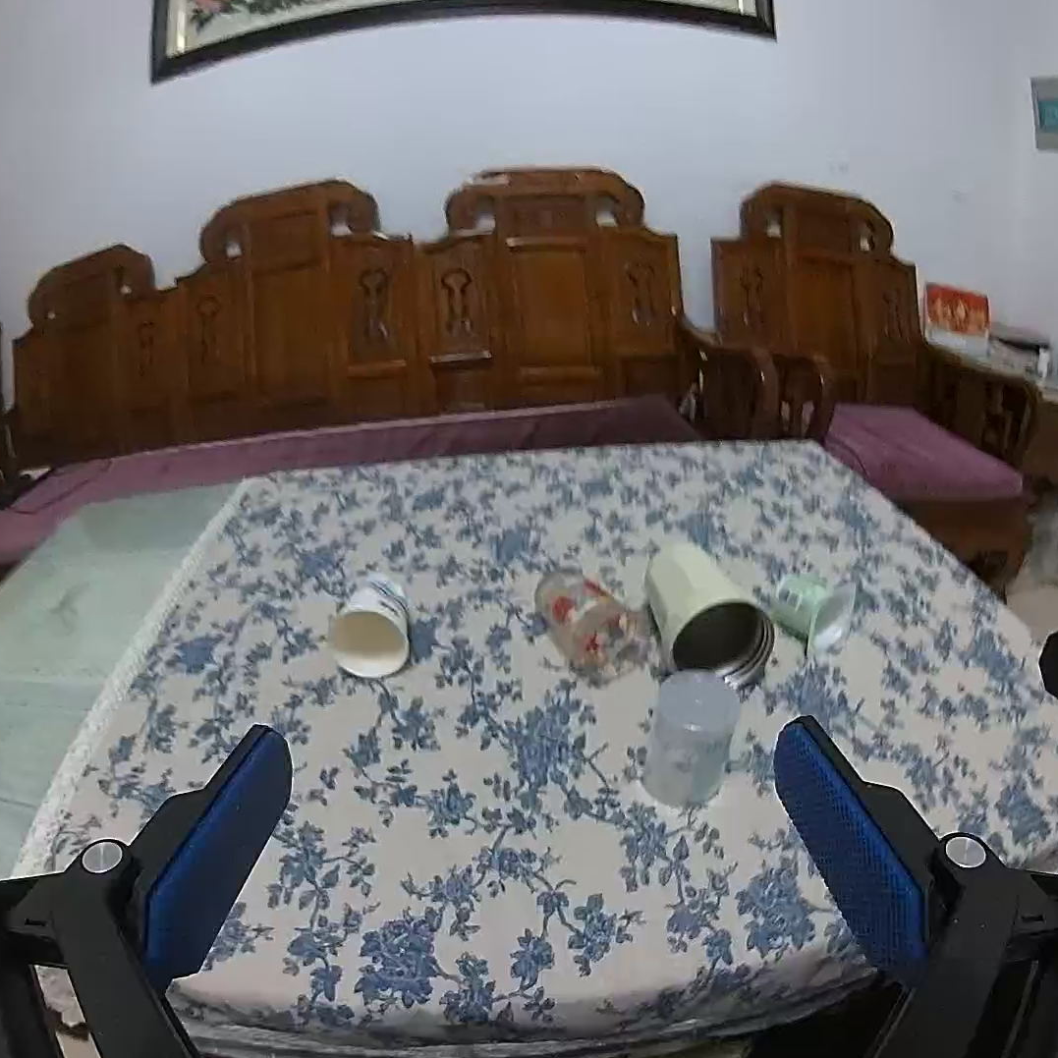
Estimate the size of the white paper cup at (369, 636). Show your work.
True span ≈ 9.1 cm
Opposite edges: (367, 578), (371, 679)
Span in pixels = √((371 - 367)² + (679 - 578)²) = 101 px
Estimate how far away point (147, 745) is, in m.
0.427
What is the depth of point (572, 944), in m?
0.302
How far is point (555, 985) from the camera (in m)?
0.278
